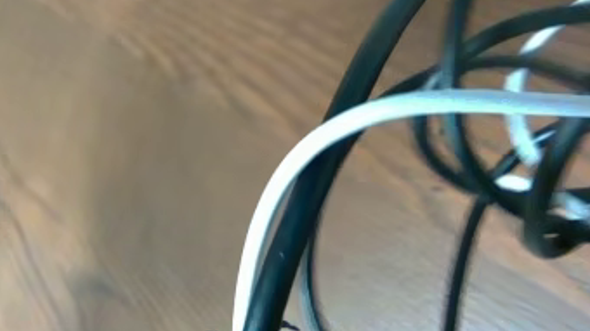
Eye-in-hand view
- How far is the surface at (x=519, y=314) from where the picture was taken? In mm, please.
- The camera is 270 millimetres from the surface at (x=519, y=314).
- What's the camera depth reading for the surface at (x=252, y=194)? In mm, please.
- The camera is 388 millimetres from the surface at (x=252, y=194).
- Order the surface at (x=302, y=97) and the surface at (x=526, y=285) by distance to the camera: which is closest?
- Closer: the surface at (x=526, y=285)
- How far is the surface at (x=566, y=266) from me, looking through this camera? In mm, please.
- Depth: 263 millimetres.
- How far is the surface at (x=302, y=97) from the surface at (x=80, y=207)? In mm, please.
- It comes to 272 millimetres.
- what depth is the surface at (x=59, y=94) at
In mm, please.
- It's 599 millimetres away.
